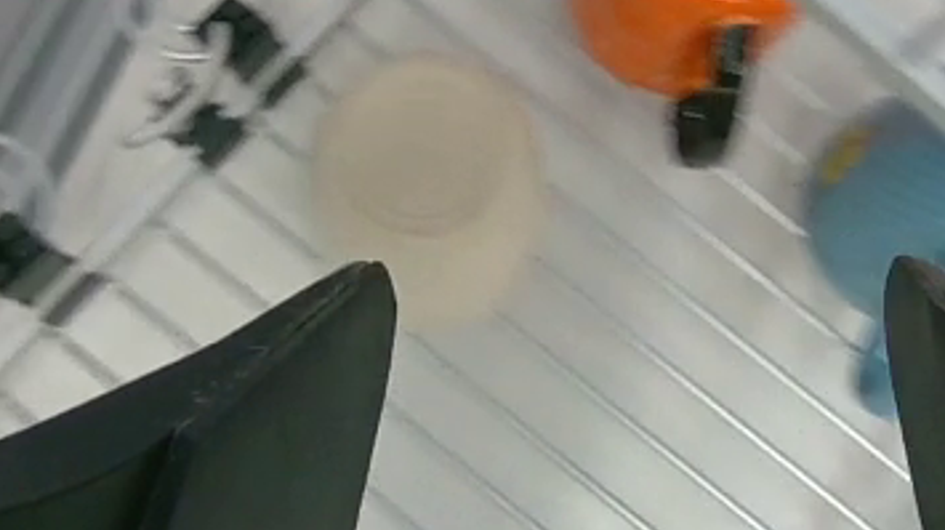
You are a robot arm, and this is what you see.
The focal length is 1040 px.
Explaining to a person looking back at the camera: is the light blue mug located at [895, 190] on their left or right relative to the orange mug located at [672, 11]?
left
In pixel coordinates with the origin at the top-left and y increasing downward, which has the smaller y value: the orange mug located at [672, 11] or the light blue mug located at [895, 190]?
the orange mug
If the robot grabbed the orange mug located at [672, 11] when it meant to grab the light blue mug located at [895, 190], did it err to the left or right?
left
